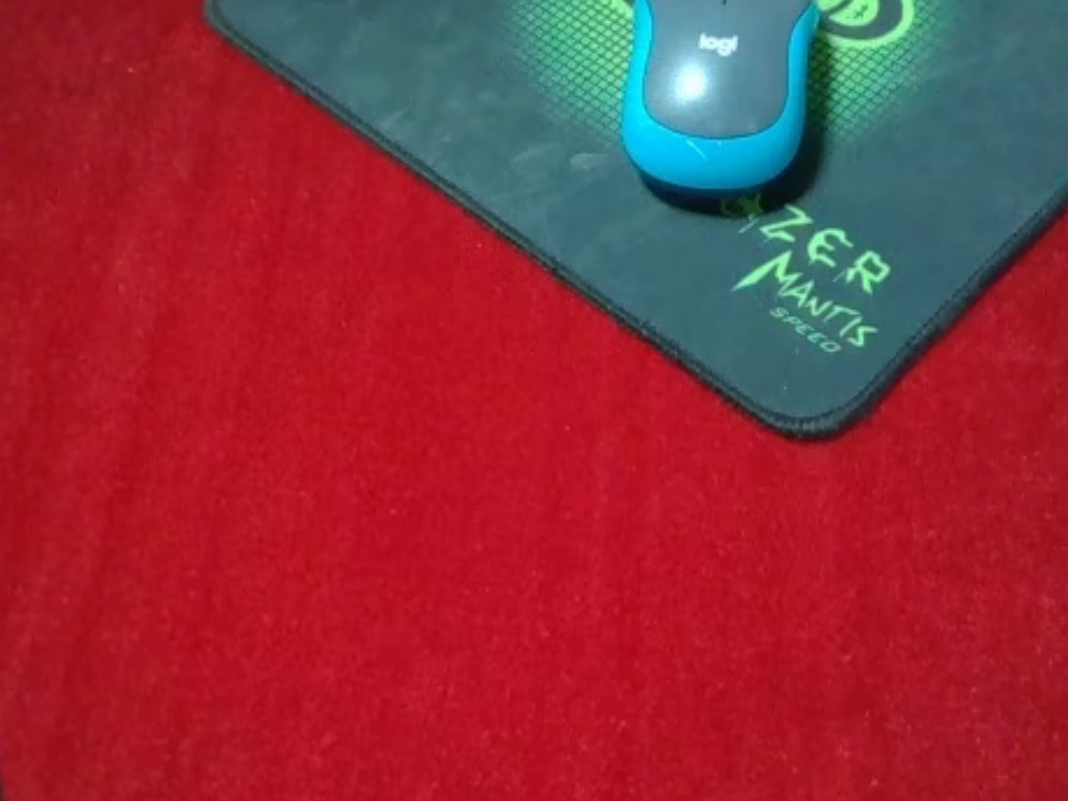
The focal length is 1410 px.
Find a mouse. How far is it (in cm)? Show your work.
Location: (722, 31)
Edge pixels: (632, 65), (805, 85)
Size in the image = √((805 - 632)² + (85 - 65)²) = 174 px
Real size ≈ 5.2 cm
Distance from the camera = focal length · real size / size in the image = 1410 · 5.2 / 174 = 42.1 cm
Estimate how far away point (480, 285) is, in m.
0.428
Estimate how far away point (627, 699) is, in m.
0.361
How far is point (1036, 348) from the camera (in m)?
0.409
